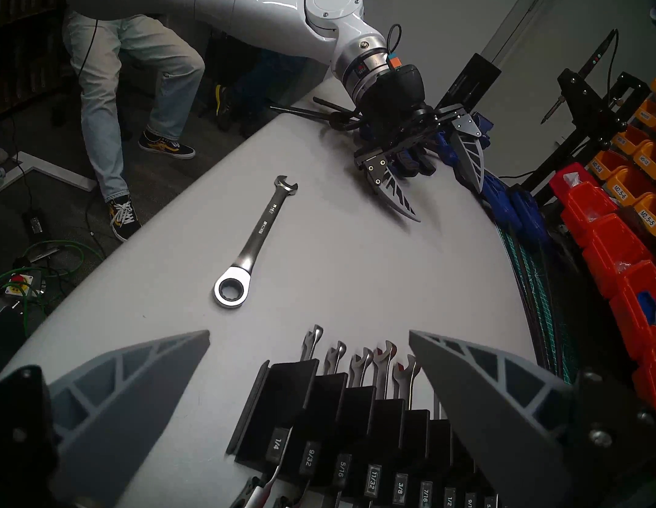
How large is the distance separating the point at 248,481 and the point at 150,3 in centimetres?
47.6

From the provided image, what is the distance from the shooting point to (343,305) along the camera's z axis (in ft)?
0.778

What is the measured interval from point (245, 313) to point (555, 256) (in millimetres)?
548

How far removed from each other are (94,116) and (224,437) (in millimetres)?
1333

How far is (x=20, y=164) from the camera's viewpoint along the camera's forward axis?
1.024m

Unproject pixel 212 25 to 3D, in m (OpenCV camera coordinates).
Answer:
(-0.148, -0.298, 0.339)

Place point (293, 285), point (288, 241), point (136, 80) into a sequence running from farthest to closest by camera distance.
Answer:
point (136, 80) > point (288, 241) > point (293, 285)

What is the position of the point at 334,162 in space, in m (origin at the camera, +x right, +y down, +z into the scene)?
(0.010, -0.118, 0.380)

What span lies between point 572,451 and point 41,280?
1.219 m

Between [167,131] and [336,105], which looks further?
[167,131]

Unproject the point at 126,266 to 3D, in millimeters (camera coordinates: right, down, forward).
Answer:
(-127, 8, 173)

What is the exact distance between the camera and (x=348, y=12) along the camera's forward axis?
0.338 m

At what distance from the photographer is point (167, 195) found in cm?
132.7

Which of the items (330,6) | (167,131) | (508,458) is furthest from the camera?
(167,131)

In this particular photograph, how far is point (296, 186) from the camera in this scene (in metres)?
0.299

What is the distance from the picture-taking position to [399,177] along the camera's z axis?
445 mm

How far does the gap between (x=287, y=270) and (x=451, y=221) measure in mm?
299

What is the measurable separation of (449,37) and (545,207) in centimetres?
161.2

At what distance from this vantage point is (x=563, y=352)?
0.355 m

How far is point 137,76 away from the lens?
5.568 ft

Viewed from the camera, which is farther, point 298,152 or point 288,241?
point 298,152

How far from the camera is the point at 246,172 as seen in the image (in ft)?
0.943
